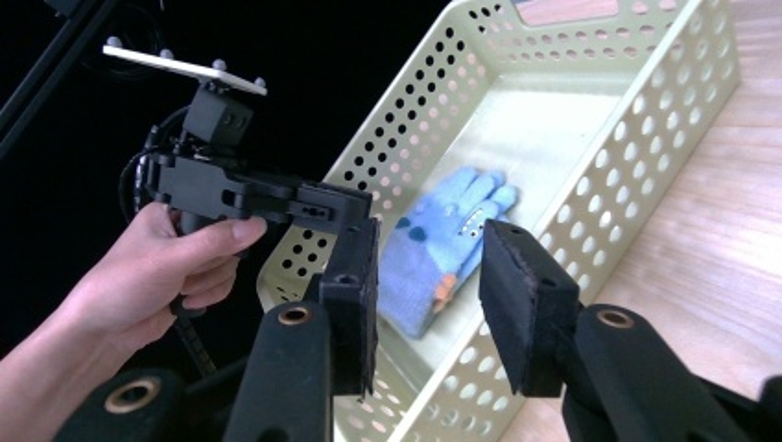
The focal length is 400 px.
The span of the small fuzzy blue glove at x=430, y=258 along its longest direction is 13.5 cm.
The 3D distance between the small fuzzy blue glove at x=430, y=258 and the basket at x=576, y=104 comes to 15.8 cm.
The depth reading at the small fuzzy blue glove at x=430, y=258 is 28.2 cm.
